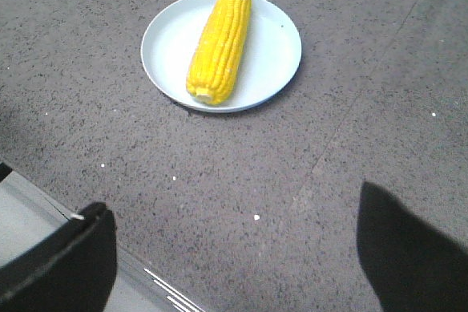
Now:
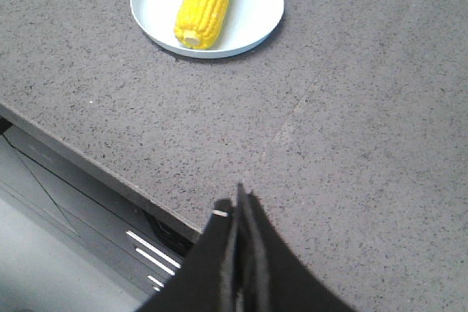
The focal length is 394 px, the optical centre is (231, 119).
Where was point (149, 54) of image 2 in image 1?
[161, 107]
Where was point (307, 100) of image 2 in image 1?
[326, 159]
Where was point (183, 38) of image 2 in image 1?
[196, 94]
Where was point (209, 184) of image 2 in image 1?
[224, 259]
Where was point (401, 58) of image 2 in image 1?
[428, 106]
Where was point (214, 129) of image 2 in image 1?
[229, 195]
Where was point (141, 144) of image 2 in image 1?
[154, 214]
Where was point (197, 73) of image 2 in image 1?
[211, 129]
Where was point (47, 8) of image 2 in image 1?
[57, 56]
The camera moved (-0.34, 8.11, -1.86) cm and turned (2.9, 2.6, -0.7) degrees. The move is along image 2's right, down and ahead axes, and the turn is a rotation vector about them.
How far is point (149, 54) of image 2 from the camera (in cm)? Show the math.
In image 1: (161, 107)
Lens distortion: small
With the camera's turn undone = (161, 107) rotated by (-2.9, -2.6, 0.7) degrees = (142, 126)
Shift in y = 126 - 54 = 72 px
Pixels from centre = 126 - 119 = 7 px
Depth = (focal length × move down - pixels from centre × move ahead) / shift = (394 × 8.11 - 7 × (-1.86)) / 72 = (3195.34 - (-13.02)) / 72 = 3208.36 / 72 = 44.6 cm
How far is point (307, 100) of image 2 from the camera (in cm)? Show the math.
In image 1: (326, 159)
Lens distortion: small
With the camera's turn undone = (326, 159) rotated by (-2.9, -2.6, 0.7) degrees = (307, 180)
Shift in y = 180 - 100 = 80 px
Pixels from centre = 180 - 119 = 61 px
Depth = (focal length × move down - pixels from centre × move ahead) / shift = (394 × 8.11 - 61 × (-1.86)) / 80 = (3195.34 - (-113.46)) / 80 = 3308.8 / 80 = 41.4 cm
